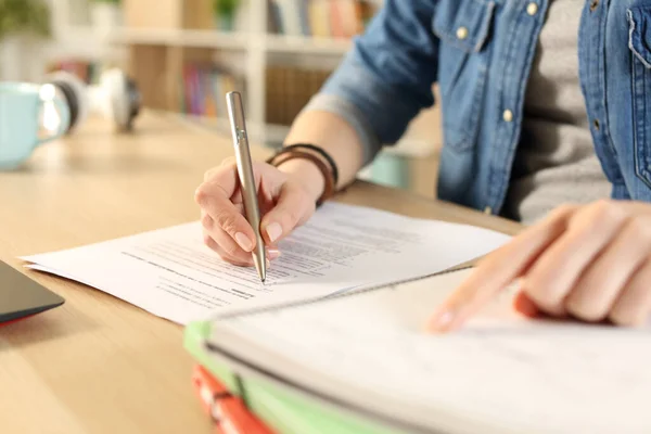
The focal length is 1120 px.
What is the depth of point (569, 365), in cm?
57.1
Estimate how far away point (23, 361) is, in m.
0.661
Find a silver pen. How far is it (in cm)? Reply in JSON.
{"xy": [245, 175], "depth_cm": 80.5}
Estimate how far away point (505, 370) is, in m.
0.563
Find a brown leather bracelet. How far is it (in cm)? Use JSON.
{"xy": [316, 161], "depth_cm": 96.8}
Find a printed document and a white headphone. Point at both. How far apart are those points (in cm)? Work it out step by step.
Printed document: pixel (290, 278), depth ≈ 77.2 cm
White headphone: pixel (99, 98), depth ≈ 140.0 cm
Gap across the image ≈ 32.1 cm
Depth gap = 140.0 - 77.2 = 62.8 cm
Distance = √(gap across the image² + depth gap²) = √(32.1² + 62.8²) = 70.5 cm
